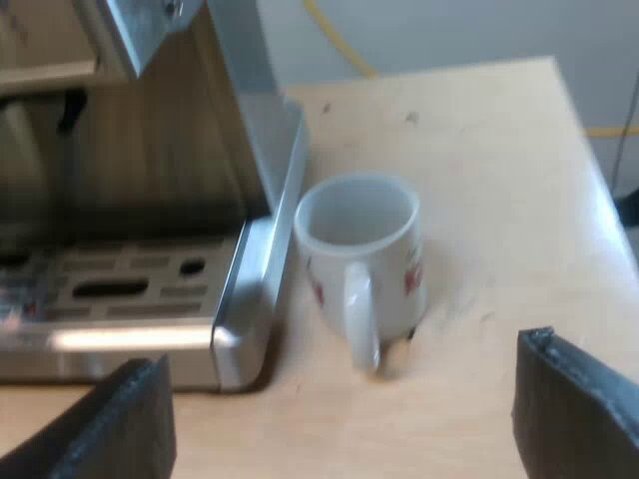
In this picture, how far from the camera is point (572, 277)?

44.7 centimeters or so.

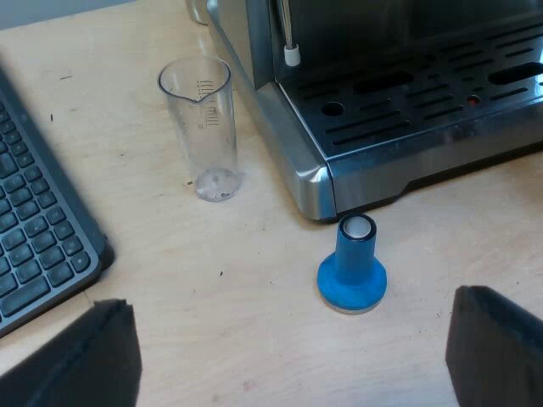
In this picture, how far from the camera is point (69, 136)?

51.3 centimeters or so.

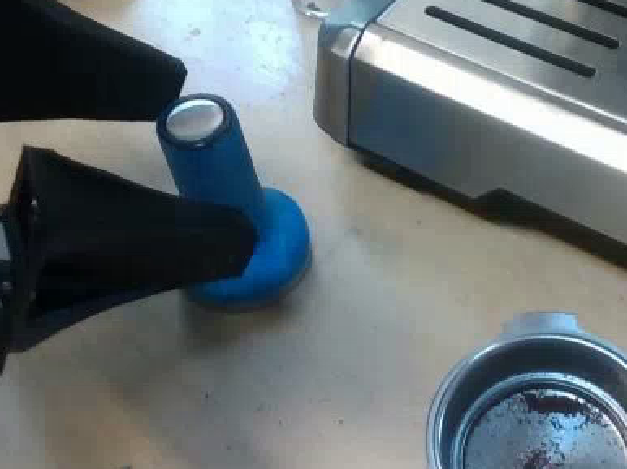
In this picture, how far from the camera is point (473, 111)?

32.6 centimeters or so.

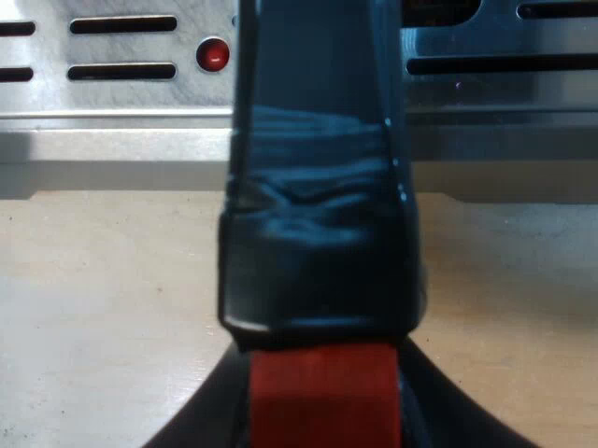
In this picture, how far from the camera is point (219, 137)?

18.6 centimeters or so.

